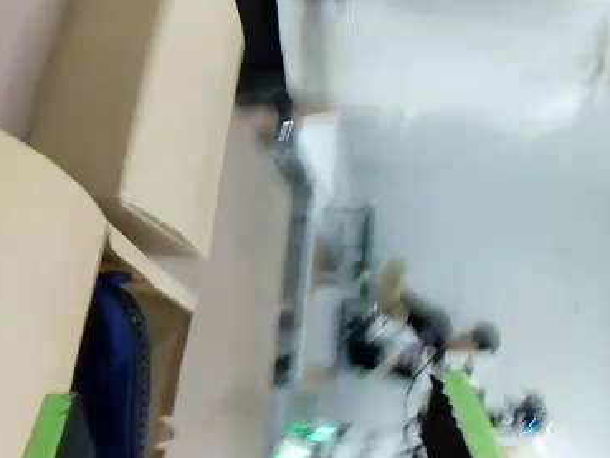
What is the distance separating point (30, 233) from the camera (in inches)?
10.85

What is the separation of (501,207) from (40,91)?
3563mm

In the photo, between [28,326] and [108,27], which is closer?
[28,326]

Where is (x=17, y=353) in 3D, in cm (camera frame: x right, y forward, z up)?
(-14.2, 26.9, -6.2)

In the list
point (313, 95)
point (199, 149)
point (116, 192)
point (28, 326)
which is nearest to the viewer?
point (28, 326)

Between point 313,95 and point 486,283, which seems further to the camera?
point 486,283

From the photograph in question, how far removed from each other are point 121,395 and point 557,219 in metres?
3.625

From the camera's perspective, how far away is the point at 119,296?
40.2cm

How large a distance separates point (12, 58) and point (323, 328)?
2.066 metres

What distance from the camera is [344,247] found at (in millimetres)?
2557

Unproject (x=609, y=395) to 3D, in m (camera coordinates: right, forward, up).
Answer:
(1.836, 3.172, -0.964)

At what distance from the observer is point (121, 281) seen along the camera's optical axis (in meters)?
0.413

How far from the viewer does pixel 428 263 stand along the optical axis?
366.9cm

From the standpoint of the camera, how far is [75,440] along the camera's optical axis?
118mm

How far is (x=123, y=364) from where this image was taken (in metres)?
0.382

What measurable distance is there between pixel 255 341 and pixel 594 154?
10.585 feet

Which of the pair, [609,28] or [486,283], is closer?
[609,28]

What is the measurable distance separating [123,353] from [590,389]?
3.483 meters

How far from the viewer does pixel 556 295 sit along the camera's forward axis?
343.9 centimetres

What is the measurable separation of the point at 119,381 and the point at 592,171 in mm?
3795

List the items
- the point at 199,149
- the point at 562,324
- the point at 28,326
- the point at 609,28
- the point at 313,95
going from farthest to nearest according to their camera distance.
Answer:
the point at 562,324 → the point at 313,95 → the point at 609,28 → the point at 199,149 → the point at 28,326

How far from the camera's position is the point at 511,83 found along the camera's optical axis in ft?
2.683

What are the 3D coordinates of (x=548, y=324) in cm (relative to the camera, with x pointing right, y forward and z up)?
(147.7, 339.7, -56.2)
